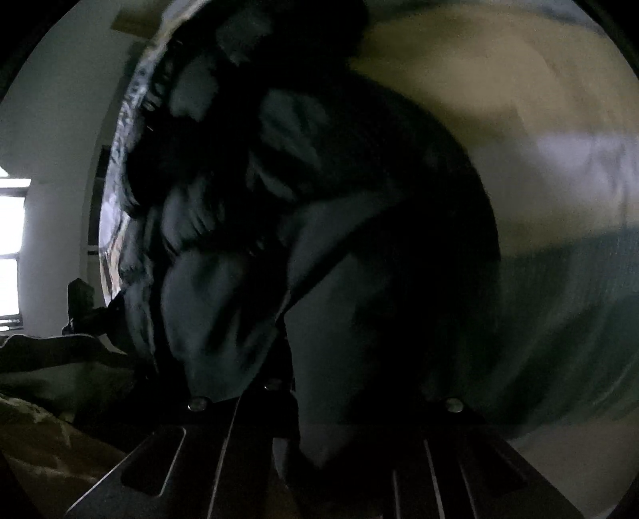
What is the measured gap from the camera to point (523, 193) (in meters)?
0.10

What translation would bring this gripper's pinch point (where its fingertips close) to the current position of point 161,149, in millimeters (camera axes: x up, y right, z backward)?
(137, -138, -24)

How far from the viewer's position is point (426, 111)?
118 millimetres

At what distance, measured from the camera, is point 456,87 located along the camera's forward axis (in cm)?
10.4

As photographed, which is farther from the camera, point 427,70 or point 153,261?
point 153,261

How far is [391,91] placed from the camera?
120mm

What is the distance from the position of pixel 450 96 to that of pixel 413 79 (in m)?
0.03

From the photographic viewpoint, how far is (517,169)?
96 millimetres

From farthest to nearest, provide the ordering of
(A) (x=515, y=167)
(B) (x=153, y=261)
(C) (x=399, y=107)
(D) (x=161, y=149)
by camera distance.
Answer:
(B) (x=153, y=261), (D) (x=161, y=149), (C) (x=399, y=107), (A) (x=515, y=167)

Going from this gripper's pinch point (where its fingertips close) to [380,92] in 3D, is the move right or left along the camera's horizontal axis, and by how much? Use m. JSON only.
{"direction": "right", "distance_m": 0.032}

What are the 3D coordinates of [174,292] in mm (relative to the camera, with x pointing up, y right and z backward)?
(-18, -125, -175)

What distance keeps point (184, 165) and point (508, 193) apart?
0.23 meters

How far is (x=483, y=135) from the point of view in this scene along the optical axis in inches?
4.04

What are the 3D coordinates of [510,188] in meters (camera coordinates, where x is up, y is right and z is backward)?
(0.045, 0.100, -0.101)

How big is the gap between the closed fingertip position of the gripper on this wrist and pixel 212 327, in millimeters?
96

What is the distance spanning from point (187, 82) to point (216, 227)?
0.401 ft

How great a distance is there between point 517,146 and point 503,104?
2.9 cm

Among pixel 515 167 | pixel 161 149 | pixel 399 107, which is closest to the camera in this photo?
pixel 515 167

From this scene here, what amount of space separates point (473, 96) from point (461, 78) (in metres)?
0.01

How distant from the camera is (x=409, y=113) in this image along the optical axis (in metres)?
0.12

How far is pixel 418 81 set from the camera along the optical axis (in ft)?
0.38

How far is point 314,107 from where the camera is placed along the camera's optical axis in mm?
122

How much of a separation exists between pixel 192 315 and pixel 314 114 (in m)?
0.17

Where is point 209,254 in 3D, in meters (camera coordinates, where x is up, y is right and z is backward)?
(0.011, -0.081, -0.158)

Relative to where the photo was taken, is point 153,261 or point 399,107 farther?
point 153,261

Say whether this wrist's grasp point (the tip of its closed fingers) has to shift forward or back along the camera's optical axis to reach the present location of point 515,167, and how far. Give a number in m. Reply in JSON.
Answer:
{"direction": "back", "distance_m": 0.033}
